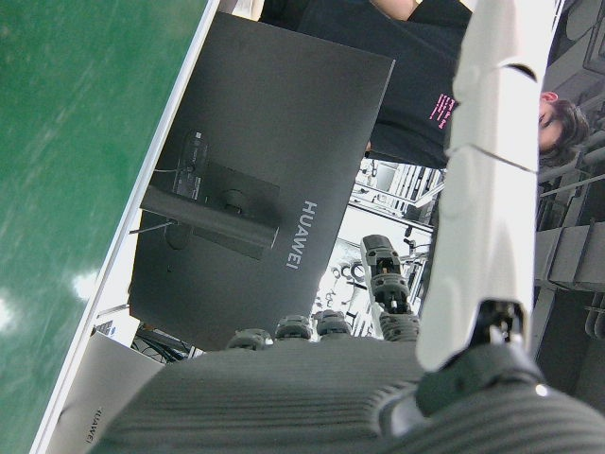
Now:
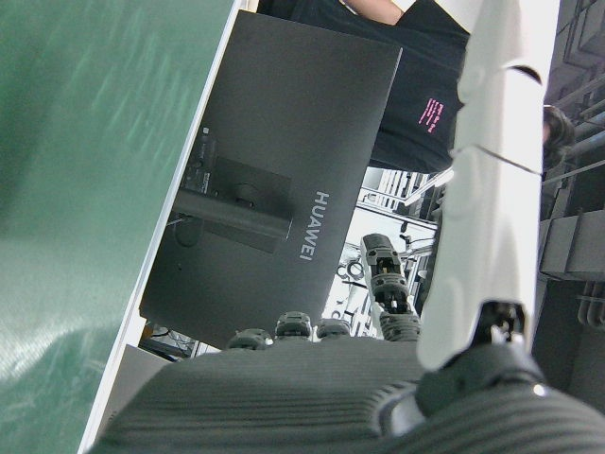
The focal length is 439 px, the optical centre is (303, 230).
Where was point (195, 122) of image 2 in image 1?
[156, 140]
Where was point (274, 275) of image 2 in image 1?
[261, 282]
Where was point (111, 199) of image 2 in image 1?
[51, 223]
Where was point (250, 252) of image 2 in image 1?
[237, 257]
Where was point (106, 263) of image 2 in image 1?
[50, 284]
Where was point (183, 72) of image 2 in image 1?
[137, 94]
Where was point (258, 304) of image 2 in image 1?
[245, 309]
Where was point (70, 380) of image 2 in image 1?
[12, 397]
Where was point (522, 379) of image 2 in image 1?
on the gripper
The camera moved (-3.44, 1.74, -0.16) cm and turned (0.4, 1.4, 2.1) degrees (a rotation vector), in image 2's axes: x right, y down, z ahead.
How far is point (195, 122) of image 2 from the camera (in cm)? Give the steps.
In image 1: (156, 140)
Lens distortion: small
With the camera's turn undone = (156, 140) rotated by (-0.4, -1.4, -2.1) degrees = (141, 148)
Shift in x = 141 - 195 = -54 px
Pixels from centre = 141 - 303 = -162 px
Depth = (focal length * move right - pixels from centre * move ahead) / shift = (439 * (-3.44) - (-162) * (-0.16)) / (-54) = (-1510.16 - 25.92) / (-54) = -1536.08 / (-54) = 28.4 cm
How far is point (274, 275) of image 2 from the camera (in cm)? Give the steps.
In image 1: (261, 282)
Lens distortion: small
With the camera's turn undone = (261, 282) rotated by (-0.4, -1.4, -2.1) degrees = (252, 287)
Shift in x = 252 - 274 = -22 px
Pixels from centre = 252 - 303 = -51 px
Depth = (focal length * move right - pixels from centre * move ahead) / shift = (439 * (-3.44) - (-51) * (-0.16)) / (-22) = (-1510.16 - 8.16) / (-22) = -1518.32 / (-22) = 69.0 cm
